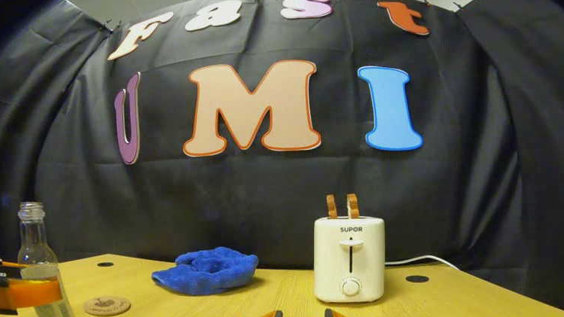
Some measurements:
distance camera to the white toaster (cm): 36.9
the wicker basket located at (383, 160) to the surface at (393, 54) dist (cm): not found
the surface at (352, 166) → the surface at (471, 156) length (cm): 36.7
